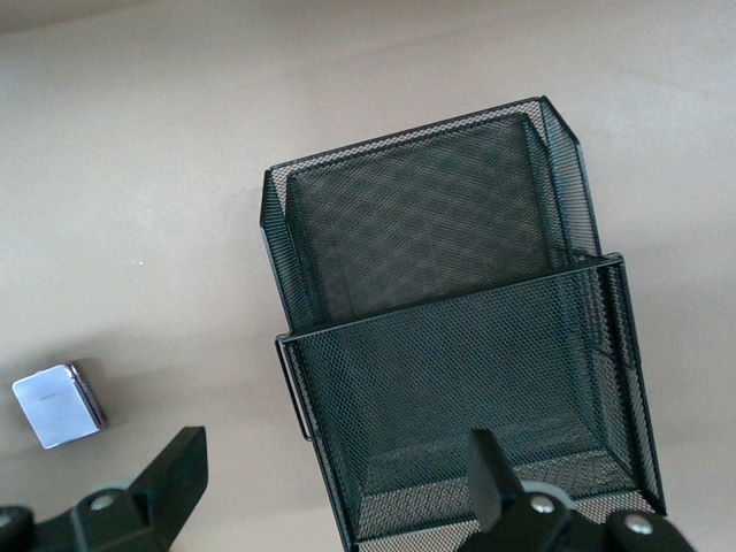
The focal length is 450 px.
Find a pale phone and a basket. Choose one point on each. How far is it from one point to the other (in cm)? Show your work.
Pale phone: pixel (56, 405), depth ~ 49.7 cm
Basket: pixel (461, 345), depth ~ 46.8 cm
Offset across the image ~ 45.6 cm
Depth offset = 49.7 - 46.8 = 2.9 cm
Total distance = sqrt(offset across the image**2 + depth offset**2) = sqrt(45.6**2 + 2.9**2) = 45.7 cm
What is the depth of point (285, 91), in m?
0.445
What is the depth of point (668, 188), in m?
0.436
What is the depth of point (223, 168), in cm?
46.0
